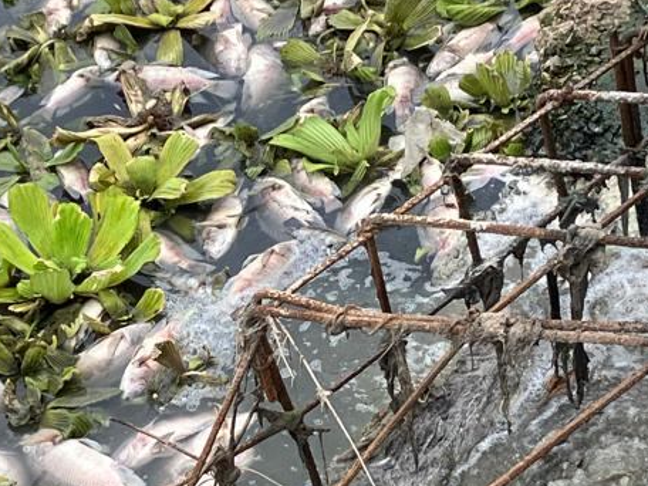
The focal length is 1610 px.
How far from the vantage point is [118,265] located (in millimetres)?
6180

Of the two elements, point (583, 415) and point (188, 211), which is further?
point (188, 211)

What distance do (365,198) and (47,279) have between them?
1300 mm

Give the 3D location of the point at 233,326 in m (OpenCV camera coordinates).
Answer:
(-0.34, 0.31, 6.03)

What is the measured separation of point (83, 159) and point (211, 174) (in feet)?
2.05

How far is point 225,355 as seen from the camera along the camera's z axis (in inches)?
234

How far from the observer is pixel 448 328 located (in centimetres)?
373

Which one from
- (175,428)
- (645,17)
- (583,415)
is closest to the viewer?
(583,415)

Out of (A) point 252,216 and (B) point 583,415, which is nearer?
(B) point 583,415

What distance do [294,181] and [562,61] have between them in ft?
4.15

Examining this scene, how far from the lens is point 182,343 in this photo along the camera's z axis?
5.98m

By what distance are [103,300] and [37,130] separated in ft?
4.22

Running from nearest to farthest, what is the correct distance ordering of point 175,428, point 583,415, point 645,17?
point 583,415
point 175,428
point 645,17

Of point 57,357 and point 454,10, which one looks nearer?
point 57,357

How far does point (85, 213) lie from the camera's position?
640 centimetres

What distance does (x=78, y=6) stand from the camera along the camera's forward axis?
7.78 m

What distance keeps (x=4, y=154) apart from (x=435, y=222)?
3.08 meters

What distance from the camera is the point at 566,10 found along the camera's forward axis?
7022mm

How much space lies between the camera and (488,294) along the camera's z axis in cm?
474

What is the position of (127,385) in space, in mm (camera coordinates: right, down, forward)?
(-704, 511, 5771)

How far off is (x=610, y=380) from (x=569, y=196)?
0.72 m

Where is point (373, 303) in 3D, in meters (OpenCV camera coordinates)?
(0.18, 0.23, 6.05)

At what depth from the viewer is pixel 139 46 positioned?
7515mm
